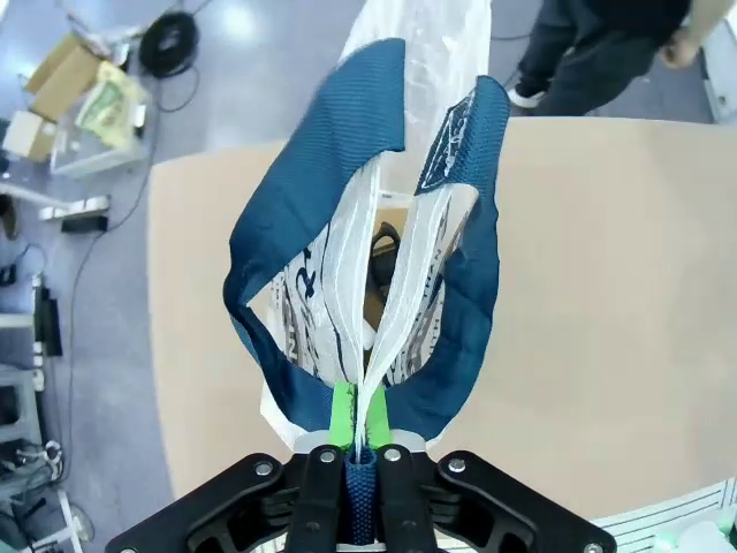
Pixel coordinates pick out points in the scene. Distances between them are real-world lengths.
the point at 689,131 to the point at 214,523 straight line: 73.6 centimetres
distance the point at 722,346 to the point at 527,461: 35.4 centimetres
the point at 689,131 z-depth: 48.6 centimetres
